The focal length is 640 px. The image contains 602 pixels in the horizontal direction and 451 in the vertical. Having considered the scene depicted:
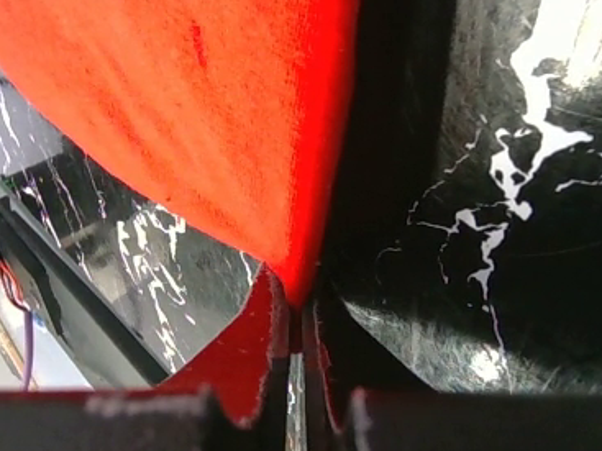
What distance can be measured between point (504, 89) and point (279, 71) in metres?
0.040

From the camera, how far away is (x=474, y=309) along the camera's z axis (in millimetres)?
115

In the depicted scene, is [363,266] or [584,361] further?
[363,266]

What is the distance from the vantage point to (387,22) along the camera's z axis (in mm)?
97

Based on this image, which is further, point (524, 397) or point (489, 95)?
point (489, 95)

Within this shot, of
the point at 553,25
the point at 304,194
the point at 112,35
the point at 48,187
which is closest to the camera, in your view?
the point at 553,25

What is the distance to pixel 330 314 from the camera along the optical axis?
11.1 centimetres

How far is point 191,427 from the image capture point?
3.5 cm

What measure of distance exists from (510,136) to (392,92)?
0.072 ft

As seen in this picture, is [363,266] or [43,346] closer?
[363,266]

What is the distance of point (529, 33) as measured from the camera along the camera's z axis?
0.080 metres

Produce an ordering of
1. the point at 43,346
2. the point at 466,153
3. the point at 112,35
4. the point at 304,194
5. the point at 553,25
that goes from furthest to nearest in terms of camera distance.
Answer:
the point at 43,346 > the point at 112,35 > the point at 304,194 > the point at 466,153 > the point at 553,25

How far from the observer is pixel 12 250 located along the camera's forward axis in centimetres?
42.2

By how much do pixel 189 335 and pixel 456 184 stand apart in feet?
0.558

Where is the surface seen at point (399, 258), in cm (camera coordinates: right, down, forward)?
(1.9, 0.6, 12.4)

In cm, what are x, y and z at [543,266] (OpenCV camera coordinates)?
(3.7, 0.6, 9.8)

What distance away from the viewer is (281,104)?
11.4 cm

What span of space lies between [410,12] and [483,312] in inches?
2.10

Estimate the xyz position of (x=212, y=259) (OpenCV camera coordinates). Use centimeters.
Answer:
(-2.7, 1.0, 19.7)

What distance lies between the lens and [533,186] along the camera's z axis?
0.092 metres

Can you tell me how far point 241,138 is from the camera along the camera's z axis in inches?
5.12

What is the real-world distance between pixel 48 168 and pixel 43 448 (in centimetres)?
28.4

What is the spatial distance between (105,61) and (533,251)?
0.119 metres
